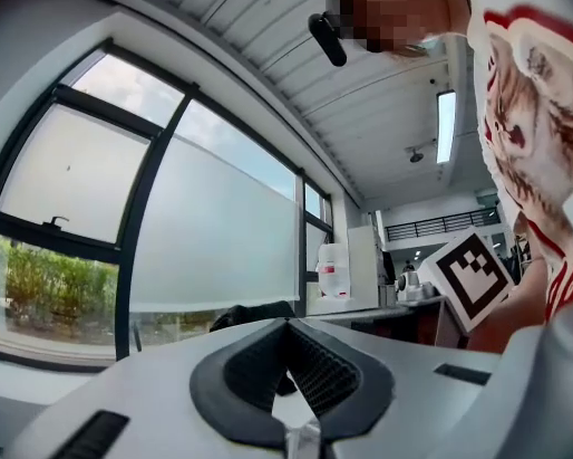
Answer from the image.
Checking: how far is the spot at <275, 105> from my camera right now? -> roughly 154 centimetres
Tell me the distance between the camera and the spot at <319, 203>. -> roughly 314 centimetres
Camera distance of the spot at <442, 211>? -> roughly 404 centimetres
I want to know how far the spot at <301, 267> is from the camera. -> roughly 208 centimetres
